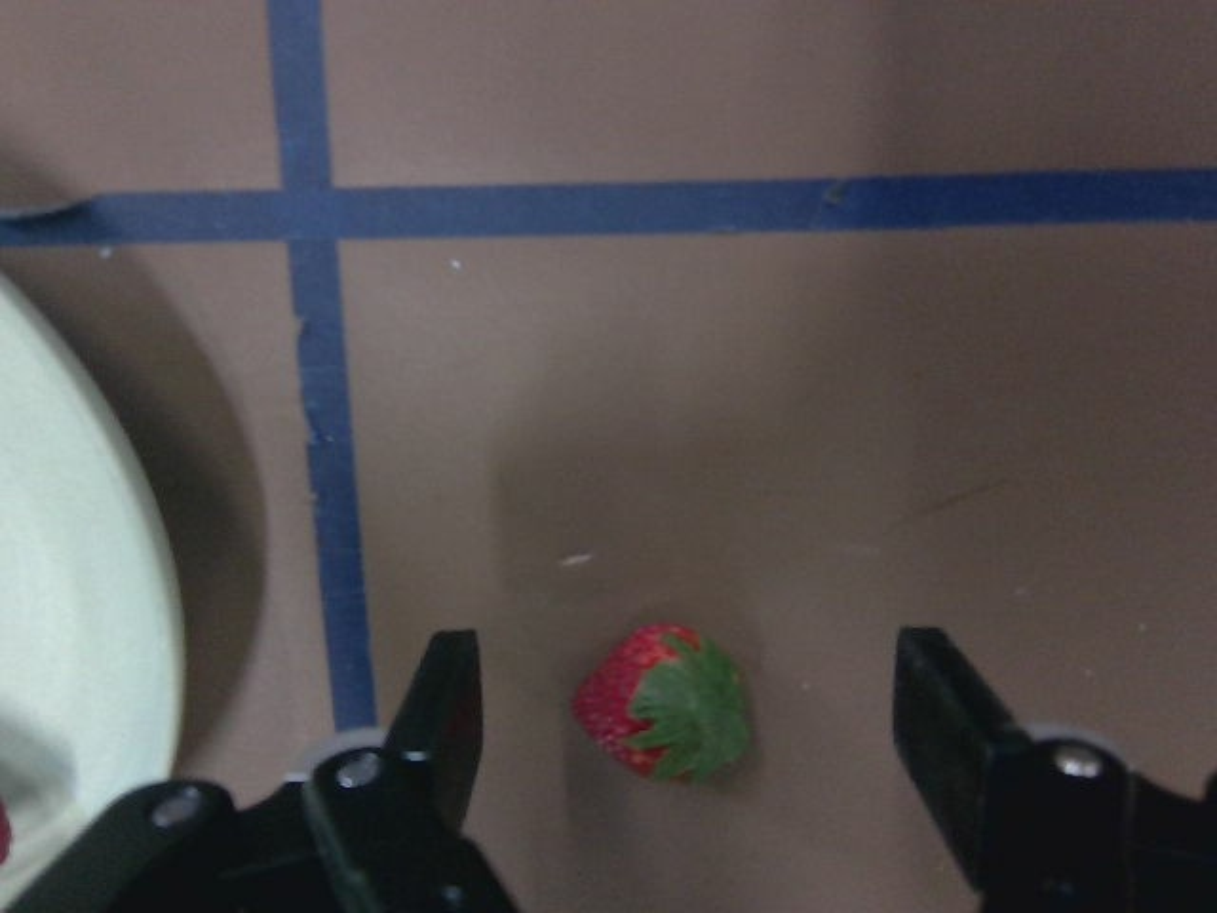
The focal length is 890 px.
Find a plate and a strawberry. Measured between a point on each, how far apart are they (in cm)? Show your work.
Plate: pixel (90, 607), depth ≈ 18.2 cm
Strawberry: pixel (660, 704), depth ≈ 18.9 cm
Difference in the image plane ≈ 11.9 cm
Depth difference = 18.9 - 18.2 = 0.7 cm
Straight-line distance = √(difference in the image plane² + depth difference²) = √(11.9² + 0.7²) = 11.9 cm
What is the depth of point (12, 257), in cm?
17.1
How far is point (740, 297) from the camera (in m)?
0.174
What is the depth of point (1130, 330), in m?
0.176
